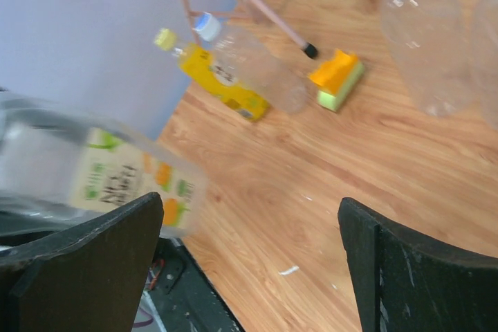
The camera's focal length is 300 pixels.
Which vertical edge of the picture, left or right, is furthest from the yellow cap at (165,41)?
Right
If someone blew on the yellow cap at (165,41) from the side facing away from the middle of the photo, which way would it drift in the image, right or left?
Right
